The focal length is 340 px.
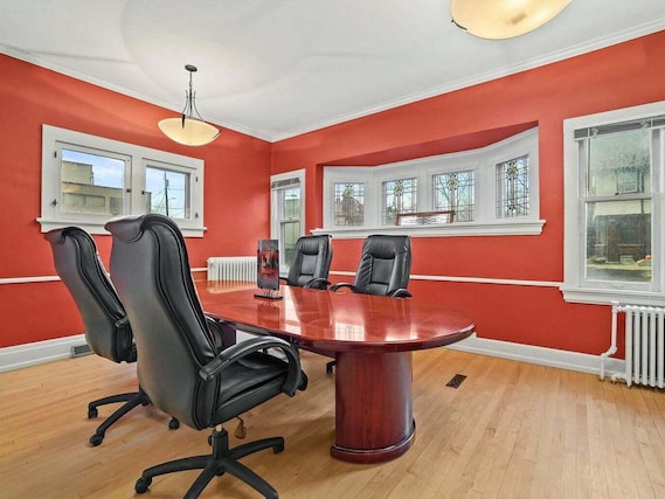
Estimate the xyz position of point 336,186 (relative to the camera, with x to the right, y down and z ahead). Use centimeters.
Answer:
(6, -90, 481)

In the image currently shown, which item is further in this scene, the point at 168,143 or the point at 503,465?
the point at 168,143

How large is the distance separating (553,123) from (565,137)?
172 millimetres

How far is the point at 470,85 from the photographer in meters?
3.33

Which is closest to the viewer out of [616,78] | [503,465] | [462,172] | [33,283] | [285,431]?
[503,465]

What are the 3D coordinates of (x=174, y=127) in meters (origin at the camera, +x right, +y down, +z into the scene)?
(-1.43, -1.11, 3.13)

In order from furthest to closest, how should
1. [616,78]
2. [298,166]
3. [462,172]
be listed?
[298,166], [462,172], [616,78]

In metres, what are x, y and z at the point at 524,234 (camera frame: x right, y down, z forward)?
(1.79, -0.14, 3.06)

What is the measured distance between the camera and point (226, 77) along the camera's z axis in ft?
11.1

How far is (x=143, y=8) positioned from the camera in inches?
95.3

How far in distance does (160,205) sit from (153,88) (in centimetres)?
126

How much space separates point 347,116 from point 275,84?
1.09m

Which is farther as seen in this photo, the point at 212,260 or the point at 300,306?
the point at 212,260

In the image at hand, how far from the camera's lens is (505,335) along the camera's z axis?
3.16 metres

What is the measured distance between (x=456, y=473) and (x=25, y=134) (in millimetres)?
4168

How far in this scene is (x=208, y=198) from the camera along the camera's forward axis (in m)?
4.46

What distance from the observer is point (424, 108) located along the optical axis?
365 centimetres

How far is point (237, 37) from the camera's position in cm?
274

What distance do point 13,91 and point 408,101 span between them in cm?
370

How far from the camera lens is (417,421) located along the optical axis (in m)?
2.00

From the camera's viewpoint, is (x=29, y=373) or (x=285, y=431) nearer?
(x=285, y=431)

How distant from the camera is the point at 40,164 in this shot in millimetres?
3169

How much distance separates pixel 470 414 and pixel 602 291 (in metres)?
1.60
